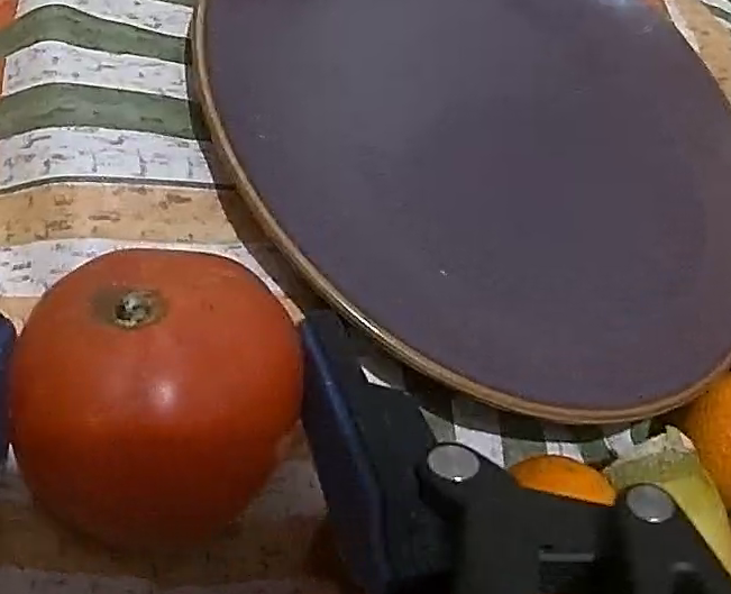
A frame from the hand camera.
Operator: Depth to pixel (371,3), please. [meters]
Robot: 0.191 meters.
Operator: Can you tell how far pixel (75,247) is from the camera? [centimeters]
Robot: 13.2 centimeters.
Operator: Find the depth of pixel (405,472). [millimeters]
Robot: 86 millimeters.
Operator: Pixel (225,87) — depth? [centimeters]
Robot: 15.1 centimeters.
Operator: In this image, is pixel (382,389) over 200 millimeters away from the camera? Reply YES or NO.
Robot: NO.
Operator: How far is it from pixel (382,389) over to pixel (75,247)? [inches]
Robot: 2.9 inches.
